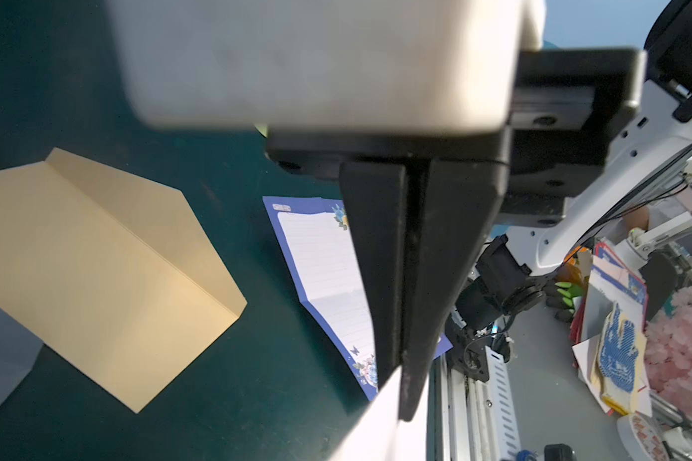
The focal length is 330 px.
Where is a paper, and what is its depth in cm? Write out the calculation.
Location: (83, 246)
Edges: (20, 323), (134, 175)
Span in the image = √((134 - 20)² + (323 - 175)²) = 187 px
True span ≈ 14.2 cm
Depth = focal length × true span / span in the image = 330 × 14.2 / 187 = 25.1 cm
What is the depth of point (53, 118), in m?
0.323
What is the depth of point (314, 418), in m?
0.299
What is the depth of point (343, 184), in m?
0.106
